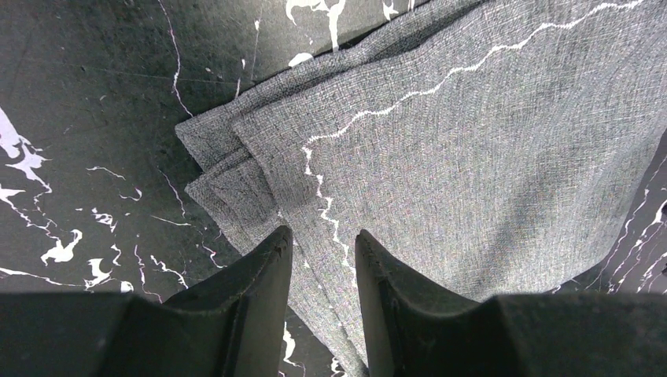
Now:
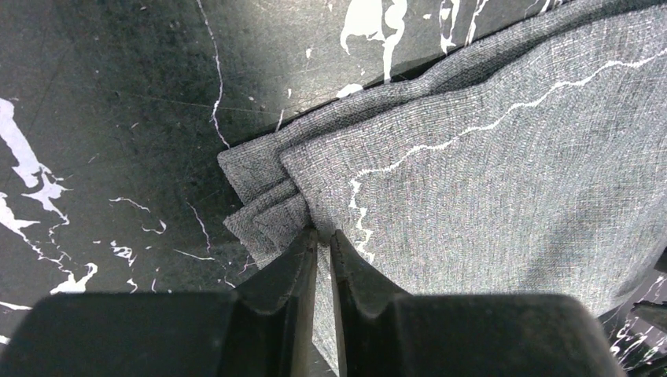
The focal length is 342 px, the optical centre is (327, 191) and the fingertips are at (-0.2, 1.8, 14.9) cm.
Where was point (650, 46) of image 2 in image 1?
[579, 7]
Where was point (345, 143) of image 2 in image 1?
[291, 110]
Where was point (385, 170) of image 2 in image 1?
[334, 136]
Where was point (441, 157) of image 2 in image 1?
[387, 122]
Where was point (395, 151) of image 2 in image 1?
[340, 117]
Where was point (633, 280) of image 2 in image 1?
[601, 240]
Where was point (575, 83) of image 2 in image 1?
[512, 46]
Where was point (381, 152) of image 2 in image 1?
[326, 118]
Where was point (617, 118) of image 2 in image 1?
[559, 79]
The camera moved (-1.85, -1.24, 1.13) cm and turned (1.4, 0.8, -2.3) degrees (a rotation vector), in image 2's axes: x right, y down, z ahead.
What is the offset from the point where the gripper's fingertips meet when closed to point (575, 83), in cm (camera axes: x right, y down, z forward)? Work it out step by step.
Same point in image 1: (512, 46)
Lens distortion: small
Without the rotation = (512, 46) rotated by (-1.4, -0.8, 2.3) degrees = (510, 64)
Parallax in x = 510 − 575 = -65 px
Pixels from centre = 510 − 327 = 183 px
Depth = (focal length × move right − pixels from centre × move ahead) ÷ parallax = (342 × (-1.85) − 183 × 1.13) ÷ (-65) = (-632.7 − 206.79) ÷ (-65) = -839.49 ÷ (-65) = 12.9 cm
Right of the camera ≈ 9.5 cm
Down from the camera ≈ -4.2 cm
From the fingertips = (right, down, depth) − fingertips = (9.5, -4.2, 12.9) − (-0.2, 1.8, 14.9) = (9.7, -6.0, -2.0) cm
Would closing now pinch that exact spot? no
